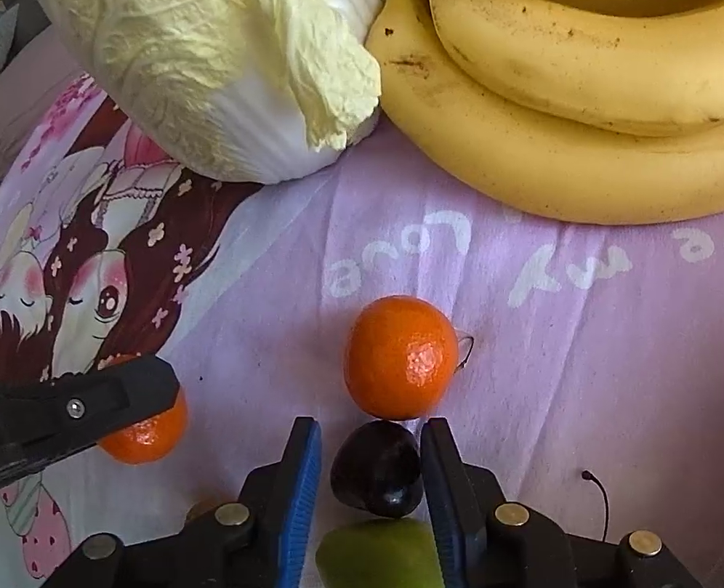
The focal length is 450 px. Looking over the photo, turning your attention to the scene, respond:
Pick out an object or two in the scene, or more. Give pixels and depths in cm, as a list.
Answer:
- dark plum [376, 469]: 11.8 cm
- green fruit [395, 586]: 9.8 cm

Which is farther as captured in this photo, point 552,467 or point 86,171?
point 86,171

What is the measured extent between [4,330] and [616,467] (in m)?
0.393

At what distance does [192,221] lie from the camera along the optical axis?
0.220 m

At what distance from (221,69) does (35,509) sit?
26.5 cm

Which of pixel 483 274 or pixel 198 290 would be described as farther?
pixel 198 290

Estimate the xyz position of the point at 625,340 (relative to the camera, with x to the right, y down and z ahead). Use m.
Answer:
(0.083, 0.014, 0.122)

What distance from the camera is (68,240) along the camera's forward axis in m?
0.264

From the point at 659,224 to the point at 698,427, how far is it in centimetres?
7.2

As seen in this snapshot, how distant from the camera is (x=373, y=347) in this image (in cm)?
12.5

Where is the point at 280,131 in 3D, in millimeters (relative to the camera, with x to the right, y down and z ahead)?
(-28, -56, 145)

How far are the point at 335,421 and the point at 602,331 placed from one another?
94mm

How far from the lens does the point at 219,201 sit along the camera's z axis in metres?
0.216

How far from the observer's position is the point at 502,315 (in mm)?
142

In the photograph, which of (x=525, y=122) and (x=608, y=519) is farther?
(x=525, y=122)

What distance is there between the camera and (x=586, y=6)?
0.103 meters

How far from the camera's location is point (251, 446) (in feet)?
0.519

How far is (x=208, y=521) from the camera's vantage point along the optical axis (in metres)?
0.074
